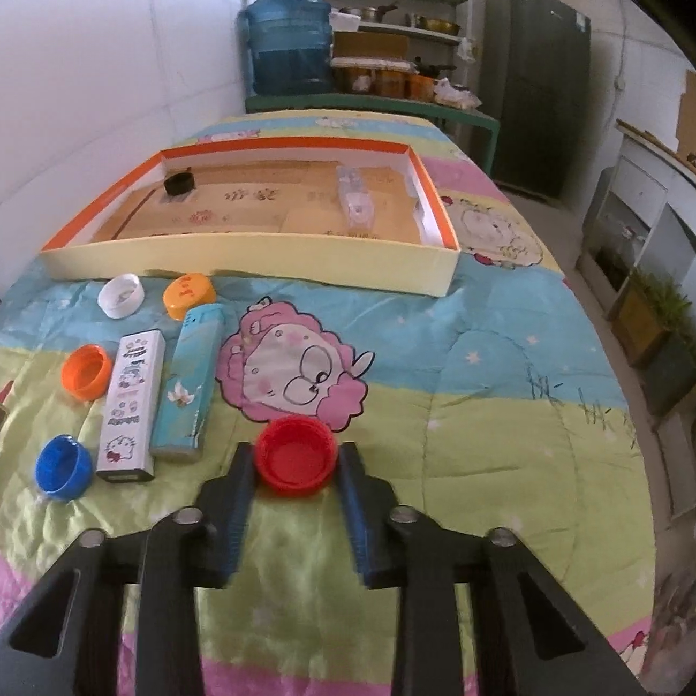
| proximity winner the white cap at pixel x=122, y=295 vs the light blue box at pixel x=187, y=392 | the light blue box |
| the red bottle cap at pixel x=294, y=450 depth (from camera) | 0.13 m |
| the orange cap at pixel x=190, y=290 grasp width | 0.03 m |
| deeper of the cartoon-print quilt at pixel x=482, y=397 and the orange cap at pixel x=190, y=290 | the orange cap |
